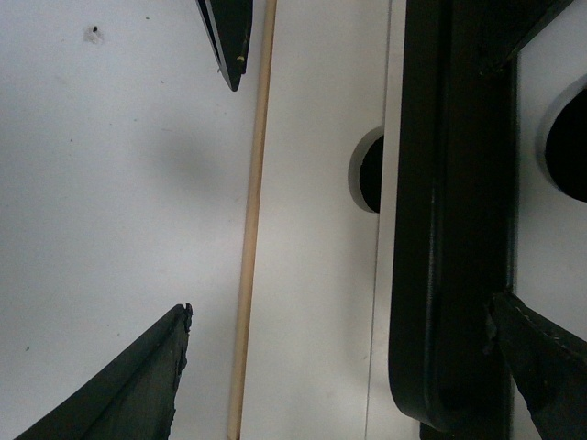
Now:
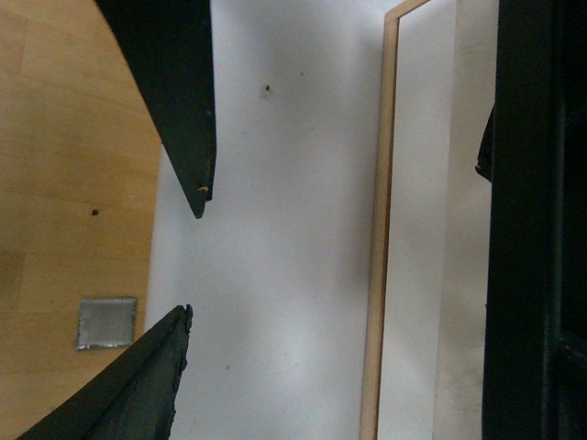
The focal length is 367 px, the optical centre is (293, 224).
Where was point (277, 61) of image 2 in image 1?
[111, 1]
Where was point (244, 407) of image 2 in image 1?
[52, 397]
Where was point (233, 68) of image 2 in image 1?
[43, 0]
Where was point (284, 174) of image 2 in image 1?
[118, 129]
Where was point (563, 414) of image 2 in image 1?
on the gripper
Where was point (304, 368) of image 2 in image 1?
hidden
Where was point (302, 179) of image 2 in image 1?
[143, 136]
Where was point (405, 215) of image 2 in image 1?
[272, 181]
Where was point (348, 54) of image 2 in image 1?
hidden
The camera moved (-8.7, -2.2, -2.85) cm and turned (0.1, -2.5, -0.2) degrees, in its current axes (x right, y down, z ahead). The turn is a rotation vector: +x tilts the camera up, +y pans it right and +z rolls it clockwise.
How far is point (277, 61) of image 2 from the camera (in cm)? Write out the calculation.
In image 1: (111, 1)
Lens distortion: small
With the camera's turn undone = (111, 1) rotated by (-0.1, 2.5, 0.2) degrees = (131, 6)
Parallax in x = 131 - 277 = -146 px
Pixels from centre = 131 - 293 = -162 px
Depth = (focal length * move right - pixels from centre * move ahead) / parallax = (367 * (-8.7) - (-162) * (-2.85)) / (-146) = (-3192.9 - 461.7) / (-146) = -3654.6 / (-146) = 25.0 cm
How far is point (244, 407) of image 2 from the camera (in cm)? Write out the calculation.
In image 1: (52, 397)
Lens distortion: small
With the camera's turn undone = (52, 397) rotated by (-0.1, 2.5, 0.2) degrees = (74, 392)
Parallax in x = 74 - 244 = -170 px
Pixels from centre = 74 - 293 = -219 px
Depth = (focal length * move right - pixels from centre * move ahead) / parallax = (367 * (-8.7) - (-219) * (-2.85)) / (-170) = (-3192.9 - 624.15) / (-170) = -3817.05 / (-170) = 22.5 cm
